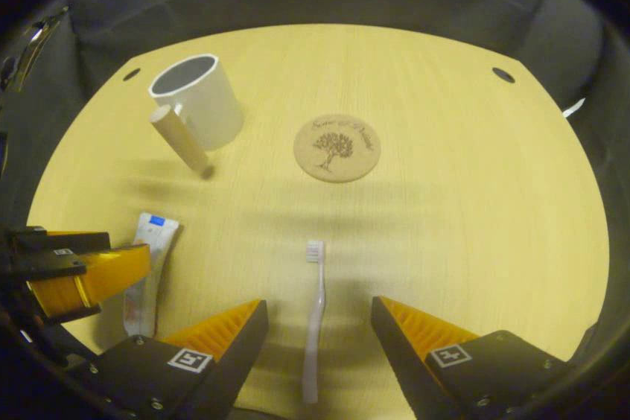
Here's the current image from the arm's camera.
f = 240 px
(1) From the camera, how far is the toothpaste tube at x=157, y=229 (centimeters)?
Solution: 19.9cm
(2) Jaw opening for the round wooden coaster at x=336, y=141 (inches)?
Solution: 3.8in
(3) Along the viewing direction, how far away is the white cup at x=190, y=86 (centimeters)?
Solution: 17.0cm
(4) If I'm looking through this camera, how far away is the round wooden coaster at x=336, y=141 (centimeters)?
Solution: 26.0cm
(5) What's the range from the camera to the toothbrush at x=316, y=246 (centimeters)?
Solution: 20.9cm
